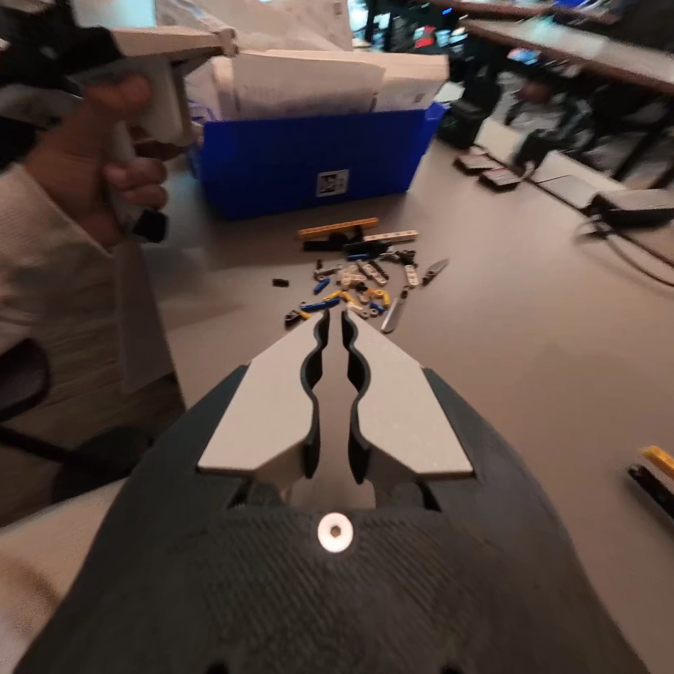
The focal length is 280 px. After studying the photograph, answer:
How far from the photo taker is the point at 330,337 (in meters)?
0.250

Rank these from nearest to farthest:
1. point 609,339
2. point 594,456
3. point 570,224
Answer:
point 594,456, point 609,339, point 570,224

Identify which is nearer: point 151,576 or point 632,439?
point 151,576

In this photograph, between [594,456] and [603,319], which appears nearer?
[594,456]

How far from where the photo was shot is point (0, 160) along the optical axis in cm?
20.7

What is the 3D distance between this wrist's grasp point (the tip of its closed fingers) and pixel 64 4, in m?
0.897

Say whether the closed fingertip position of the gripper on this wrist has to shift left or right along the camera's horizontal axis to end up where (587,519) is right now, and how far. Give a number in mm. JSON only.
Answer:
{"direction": "right", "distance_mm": 164}

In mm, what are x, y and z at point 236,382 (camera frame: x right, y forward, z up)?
(-31, 88, -14)

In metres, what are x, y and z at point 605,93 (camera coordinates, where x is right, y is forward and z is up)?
(1.175, 1.237, 1.066)

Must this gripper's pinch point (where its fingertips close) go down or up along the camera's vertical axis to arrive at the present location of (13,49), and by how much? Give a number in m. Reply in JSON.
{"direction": "up", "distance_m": 0.152}

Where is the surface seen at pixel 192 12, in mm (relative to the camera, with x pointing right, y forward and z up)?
(-124, 242, 277)

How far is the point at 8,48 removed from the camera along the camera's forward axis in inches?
6.44

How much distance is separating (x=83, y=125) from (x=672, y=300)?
58.6 centimetres

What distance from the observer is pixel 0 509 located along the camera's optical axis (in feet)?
2.307

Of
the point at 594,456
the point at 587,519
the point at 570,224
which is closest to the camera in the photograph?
the point at 587,519

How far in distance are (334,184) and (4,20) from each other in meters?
0.674

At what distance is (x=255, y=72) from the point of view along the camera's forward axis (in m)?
0.247

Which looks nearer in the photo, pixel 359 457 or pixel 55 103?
pixel 359 457

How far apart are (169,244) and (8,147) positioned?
0.119 meters

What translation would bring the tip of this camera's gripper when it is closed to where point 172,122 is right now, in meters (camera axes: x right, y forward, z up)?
(-0.119, 0.052, 0.141)

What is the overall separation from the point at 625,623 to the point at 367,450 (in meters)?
0.218

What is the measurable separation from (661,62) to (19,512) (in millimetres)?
2894

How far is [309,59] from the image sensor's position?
0.247 m

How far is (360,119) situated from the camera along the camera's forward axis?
0.298m

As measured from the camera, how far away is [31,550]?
0.192m

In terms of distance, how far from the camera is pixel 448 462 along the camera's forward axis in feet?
0.215

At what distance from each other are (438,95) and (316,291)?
2.205ft
